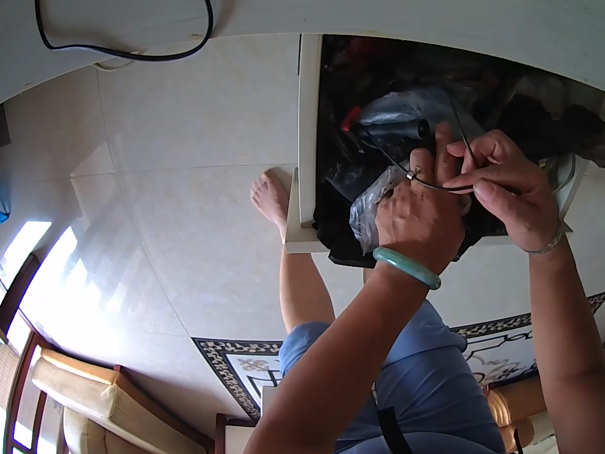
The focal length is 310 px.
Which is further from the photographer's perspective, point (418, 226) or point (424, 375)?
point (424, 375)

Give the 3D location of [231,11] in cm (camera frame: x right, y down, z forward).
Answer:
(-6.1, -14.6, 17.6)

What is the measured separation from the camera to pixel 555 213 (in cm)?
19.6

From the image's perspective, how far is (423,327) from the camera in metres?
0.462

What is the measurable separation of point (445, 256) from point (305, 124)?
18.2 cm

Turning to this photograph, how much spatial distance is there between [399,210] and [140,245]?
89.3cm

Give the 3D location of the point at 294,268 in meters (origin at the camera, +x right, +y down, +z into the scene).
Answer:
(-0.019, 0.096, 0.713)

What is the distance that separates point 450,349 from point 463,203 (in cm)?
30.8

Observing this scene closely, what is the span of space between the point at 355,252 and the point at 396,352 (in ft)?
0.833

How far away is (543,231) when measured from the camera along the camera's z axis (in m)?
0.194

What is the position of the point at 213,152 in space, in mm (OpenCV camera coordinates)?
(-227, -176, 730)

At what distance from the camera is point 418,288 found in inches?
10.11

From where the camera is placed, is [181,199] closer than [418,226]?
No

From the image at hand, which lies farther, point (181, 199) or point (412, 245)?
point (181, 199)

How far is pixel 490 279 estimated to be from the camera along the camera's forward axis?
103.0cm

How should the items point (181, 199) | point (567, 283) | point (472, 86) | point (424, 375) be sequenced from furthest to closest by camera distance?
point (181, 199) > point (424, 375) > point (472, 86) > point (567, 283)

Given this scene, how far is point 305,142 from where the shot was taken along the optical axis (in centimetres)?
30.2

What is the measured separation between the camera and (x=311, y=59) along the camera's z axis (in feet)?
0.822

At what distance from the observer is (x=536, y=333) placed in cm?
24.9

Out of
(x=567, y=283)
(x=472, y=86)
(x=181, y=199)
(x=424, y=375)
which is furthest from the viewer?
(x=181, y=199)

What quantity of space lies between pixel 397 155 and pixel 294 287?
0.461 meters

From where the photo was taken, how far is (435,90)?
27.6 centimetres

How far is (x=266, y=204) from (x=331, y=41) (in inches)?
20.27
